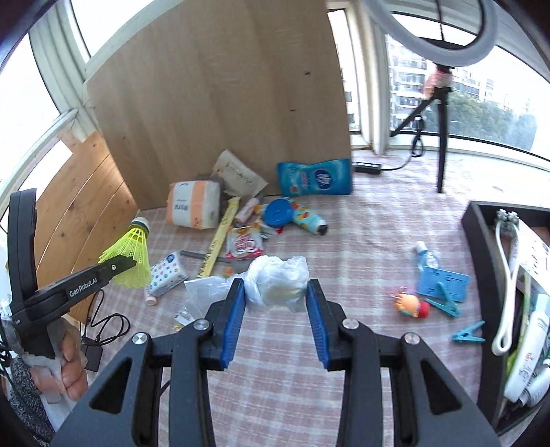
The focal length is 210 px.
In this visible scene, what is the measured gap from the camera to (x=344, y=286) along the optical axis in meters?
0.259

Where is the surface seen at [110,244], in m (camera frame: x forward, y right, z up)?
(0.424, -0.430, -0.041)

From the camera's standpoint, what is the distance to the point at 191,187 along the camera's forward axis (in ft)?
1.152

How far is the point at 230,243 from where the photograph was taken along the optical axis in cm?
34.1

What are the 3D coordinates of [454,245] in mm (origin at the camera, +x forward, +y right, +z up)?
(236, 273, -25)

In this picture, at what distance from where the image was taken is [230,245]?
34.0 cm

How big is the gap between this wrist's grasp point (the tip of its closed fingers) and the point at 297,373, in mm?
157

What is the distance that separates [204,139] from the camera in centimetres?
34.1

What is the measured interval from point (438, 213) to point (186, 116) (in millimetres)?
466

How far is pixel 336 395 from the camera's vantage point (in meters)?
0.178

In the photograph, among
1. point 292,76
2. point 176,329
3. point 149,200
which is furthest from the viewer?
point 149,200

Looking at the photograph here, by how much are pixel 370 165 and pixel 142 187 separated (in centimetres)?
52.7

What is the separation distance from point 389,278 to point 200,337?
25.3cm

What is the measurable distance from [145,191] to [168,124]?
209mm

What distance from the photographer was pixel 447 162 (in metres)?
0.334

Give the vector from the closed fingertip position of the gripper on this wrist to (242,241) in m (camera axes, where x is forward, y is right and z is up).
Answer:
(0.209, -0.055, 0.016)

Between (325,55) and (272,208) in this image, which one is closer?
(325,55)

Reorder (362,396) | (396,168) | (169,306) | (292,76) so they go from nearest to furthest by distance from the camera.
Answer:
(362,396)
(292,76)
(169,306)
(396,168)

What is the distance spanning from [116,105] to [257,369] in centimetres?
55.9

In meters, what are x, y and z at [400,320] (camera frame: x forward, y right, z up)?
(0.210, 0.153, -0.112)

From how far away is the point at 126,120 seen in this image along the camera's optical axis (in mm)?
330

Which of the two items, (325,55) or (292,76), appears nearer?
(325,55)

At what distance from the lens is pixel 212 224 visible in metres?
0.373

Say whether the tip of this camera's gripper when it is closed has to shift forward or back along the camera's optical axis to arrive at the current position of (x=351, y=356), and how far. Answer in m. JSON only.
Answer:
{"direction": "back", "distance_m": 0.068}

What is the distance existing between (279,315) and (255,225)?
5.76 inches

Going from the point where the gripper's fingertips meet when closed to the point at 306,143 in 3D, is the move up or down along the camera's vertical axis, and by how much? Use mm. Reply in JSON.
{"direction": "up", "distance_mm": 172}

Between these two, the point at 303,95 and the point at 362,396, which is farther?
the point at 303,95
